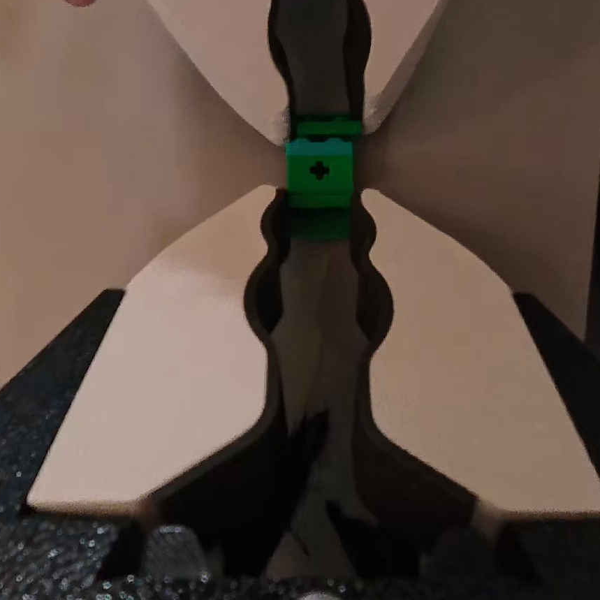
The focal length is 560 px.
### does pixel (492, 538) sit further than 4 cm away from the lens
Write 1 for yes and 0 for no.
1

### does pixel (33, 334) sit further than 10 cm away from the lens
Write 1 for yes and 0 for no.
1

### does pixel (576, 484) sit further than 17 cm away from the lens
Write 1 for yes and 0 for no.
0

